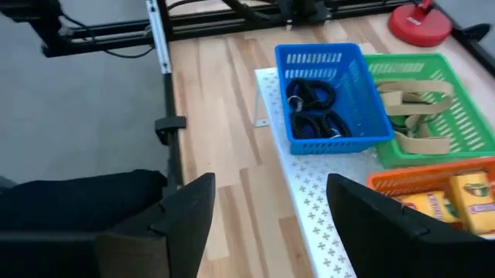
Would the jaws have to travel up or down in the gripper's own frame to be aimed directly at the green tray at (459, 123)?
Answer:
Go down.
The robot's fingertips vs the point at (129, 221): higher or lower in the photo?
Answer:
In the photo, the robot's fingertips appear higher than the point at (129, 221).
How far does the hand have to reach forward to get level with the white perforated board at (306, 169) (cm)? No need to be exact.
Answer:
18 centimeters.
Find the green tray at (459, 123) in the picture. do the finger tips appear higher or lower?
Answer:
In the picture, the finger tips appear lower than the green tray at (459, 123).
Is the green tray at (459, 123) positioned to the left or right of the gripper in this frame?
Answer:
Right.
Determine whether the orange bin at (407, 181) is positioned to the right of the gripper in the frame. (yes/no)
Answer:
yes
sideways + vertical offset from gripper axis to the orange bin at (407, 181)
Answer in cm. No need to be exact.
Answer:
It's 15 centimeters right and 7 centimeters down in the gripper's frame.
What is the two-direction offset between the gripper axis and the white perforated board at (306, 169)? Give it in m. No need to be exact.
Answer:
Move 0.06 meters right and 0.09 meters down.
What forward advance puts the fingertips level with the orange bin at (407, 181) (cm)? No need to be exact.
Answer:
I'd say 13 centimeters.
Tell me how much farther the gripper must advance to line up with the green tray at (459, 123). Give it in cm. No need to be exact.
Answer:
The green tray at (459, 123): 19 centimeters.
